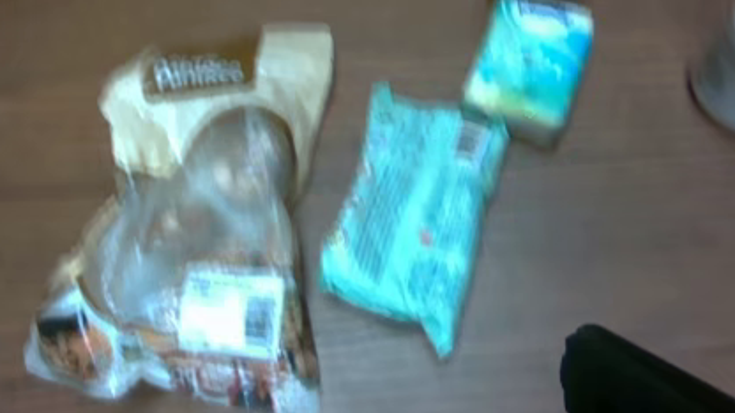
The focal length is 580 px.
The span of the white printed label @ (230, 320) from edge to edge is 5.1cm.
